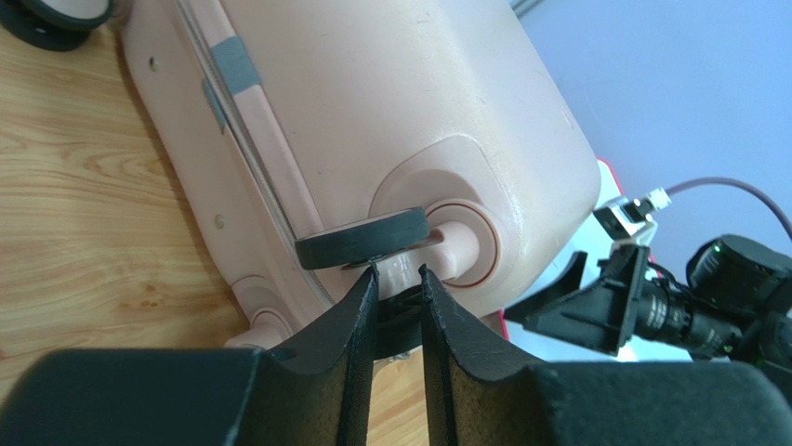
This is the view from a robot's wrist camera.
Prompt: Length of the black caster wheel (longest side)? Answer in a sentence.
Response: It's 5.4 centimeters long.

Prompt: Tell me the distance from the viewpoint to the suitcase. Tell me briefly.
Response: Looks like 21.4 centimeters.

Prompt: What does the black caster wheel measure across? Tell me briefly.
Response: Looks like 1.5 centimeters.

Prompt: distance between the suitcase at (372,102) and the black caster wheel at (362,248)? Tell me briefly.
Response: Around 9.5 centimeters, point to point.

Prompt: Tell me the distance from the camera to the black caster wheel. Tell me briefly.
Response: Around 15.6 centimeters.

